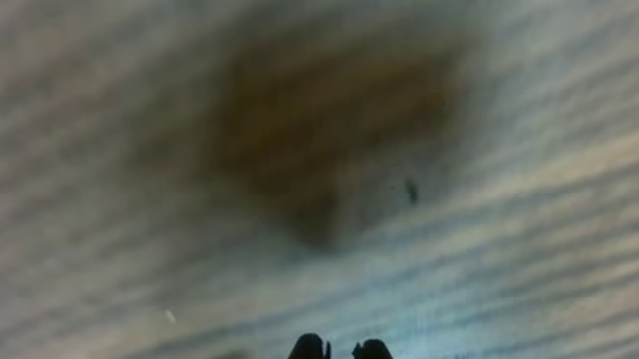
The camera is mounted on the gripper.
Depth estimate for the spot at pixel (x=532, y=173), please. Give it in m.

0.111 m.

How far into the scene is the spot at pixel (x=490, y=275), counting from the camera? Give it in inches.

4.6 in.

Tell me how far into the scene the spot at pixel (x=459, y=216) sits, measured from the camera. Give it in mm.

114 mm.

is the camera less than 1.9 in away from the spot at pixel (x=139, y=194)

No.

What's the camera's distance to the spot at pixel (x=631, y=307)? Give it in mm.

119 mm.

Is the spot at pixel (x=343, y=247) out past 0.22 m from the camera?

No.

